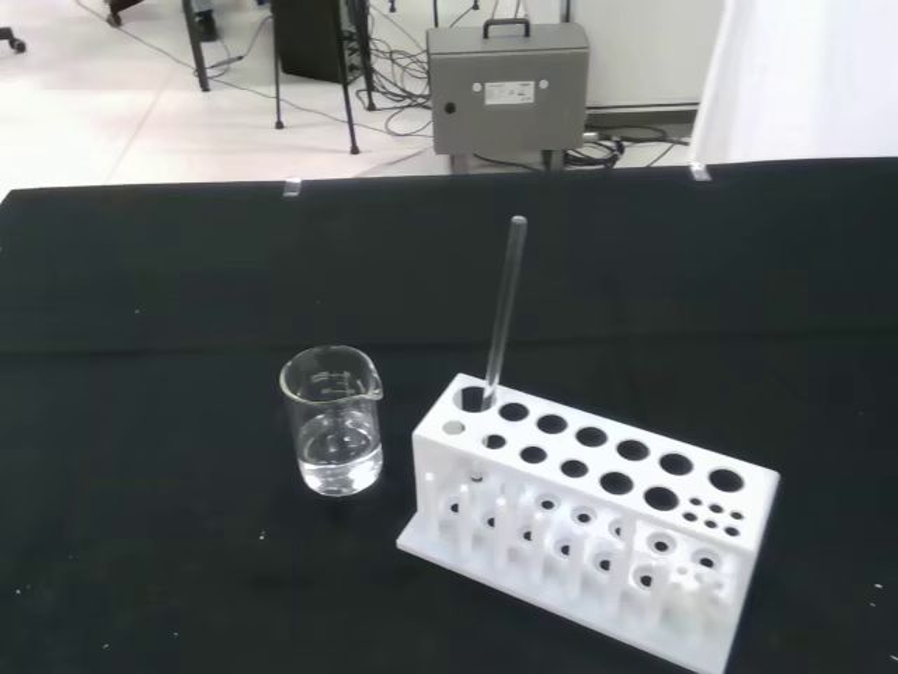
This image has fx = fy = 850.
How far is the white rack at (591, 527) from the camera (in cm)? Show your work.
Physical span ≈ 23.1 cm
Edges: (414, 471), (751, 577)
Span in the image = √((751 − 414)² + (577 − 471)²) = 353 px
Distance from the camera = focal length × physical span ÷ span in the image = 850 × 23.1 ÷ 353 = 55.6 cm
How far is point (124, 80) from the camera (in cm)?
327.7
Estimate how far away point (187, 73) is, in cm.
332.4
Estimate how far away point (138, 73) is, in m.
3.34
